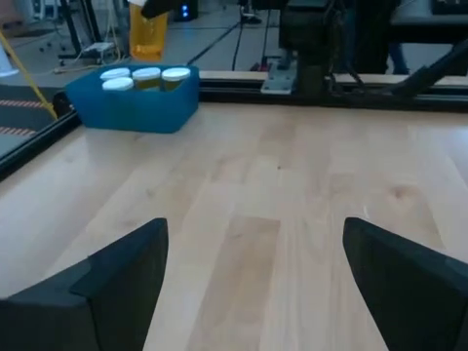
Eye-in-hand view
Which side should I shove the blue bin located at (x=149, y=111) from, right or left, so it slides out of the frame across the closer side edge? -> right
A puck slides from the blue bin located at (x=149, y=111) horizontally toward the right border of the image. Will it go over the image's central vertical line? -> yes
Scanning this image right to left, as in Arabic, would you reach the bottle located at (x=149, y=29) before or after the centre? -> after
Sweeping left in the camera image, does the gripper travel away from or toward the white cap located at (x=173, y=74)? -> toward
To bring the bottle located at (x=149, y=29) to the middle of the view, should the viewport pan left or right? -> left
